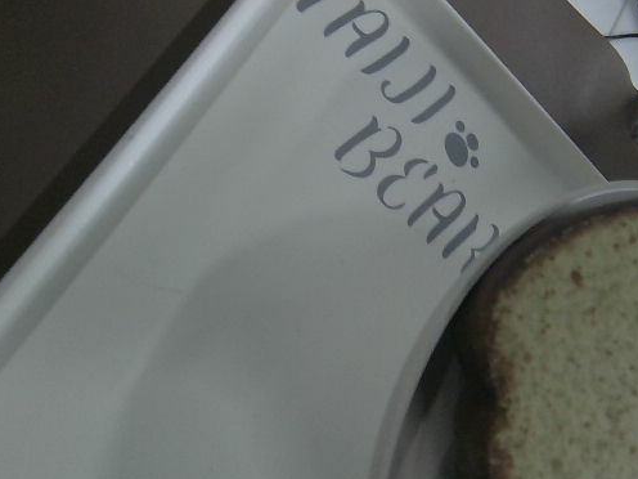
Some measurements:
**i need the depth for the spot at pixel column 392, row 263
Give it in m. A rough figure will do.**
Approximately 0.21 m.

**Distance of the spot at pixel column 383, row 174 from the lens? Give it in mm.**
215 mm, roughly.

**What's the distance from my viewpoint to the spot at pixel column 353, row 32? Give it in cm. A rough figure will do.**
22 cm.

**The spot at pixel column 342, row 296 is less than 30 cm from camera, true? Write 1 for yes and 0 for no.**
1

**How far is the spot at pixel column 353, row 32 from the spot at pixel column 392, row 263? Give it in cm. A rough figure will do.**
I'd say 8 cm.

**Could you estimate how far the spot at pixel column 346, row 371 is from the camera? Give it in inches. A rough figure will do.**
It's about 8 in away.

